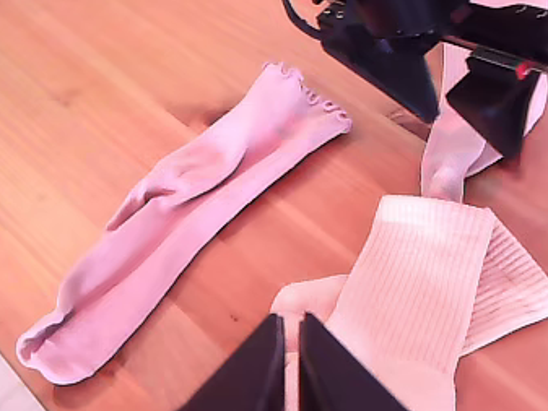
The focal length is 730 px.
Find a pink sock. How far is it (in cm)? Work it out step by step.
Location: (200, 186)
Edges: (25, 365), (310, 91)
Span in the image = sqrt((310 - 25)^2 + (365 - 91)^2) = 395 px
True span: about 24.3 cm
Distance from the camera = focal length * true span / span in the image = 730 * 24.3 / 395 = 44.9 cm
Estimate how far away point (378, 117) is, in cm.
48.9
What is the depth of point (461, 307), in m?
0.384
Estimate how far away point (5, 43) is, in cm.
57.9
